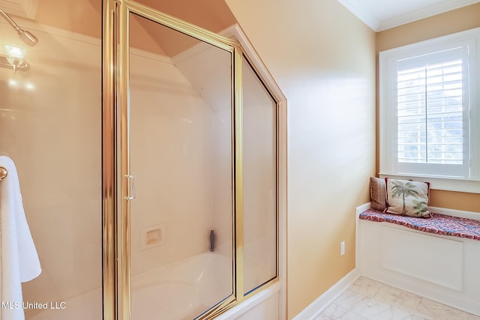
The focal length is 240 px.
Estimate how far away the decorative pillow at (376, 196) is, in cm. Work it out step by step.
Edges: (378, 177), (378, 210)
Actual size ~ 36.2 cm
Size in pixels = 210 - 177 = 33 px
Distance from the camera = focal length * actual size / size in pixels = 240 * 36.2 / 33 = 263.3 cm
